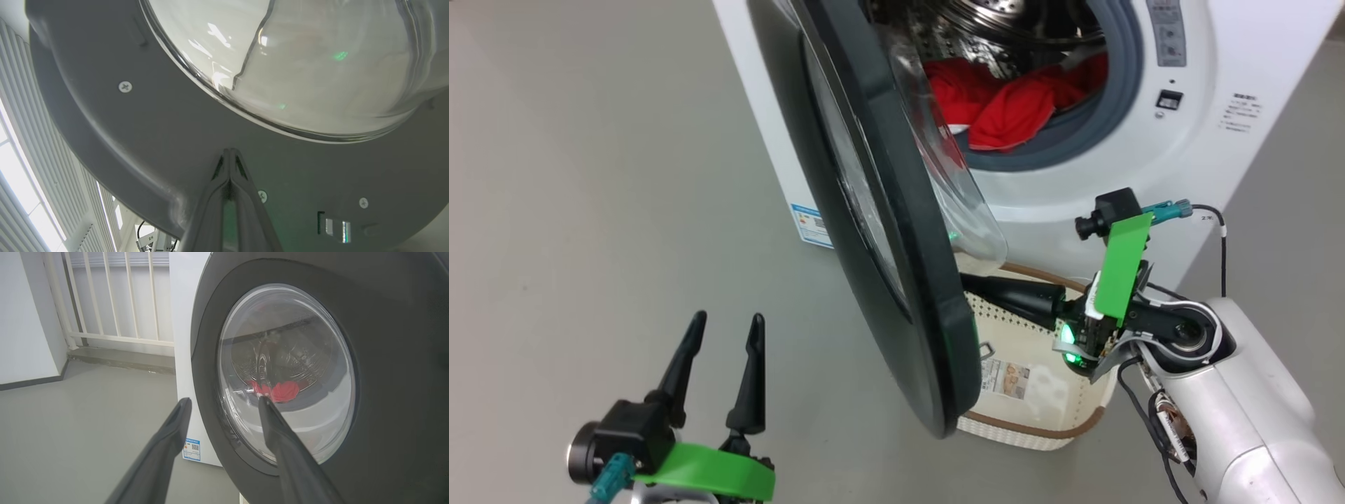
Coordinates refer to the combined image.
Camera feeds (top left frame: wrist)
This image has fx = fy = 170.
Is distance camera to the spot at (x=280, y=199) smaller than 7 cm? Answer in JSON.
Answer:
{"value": false}
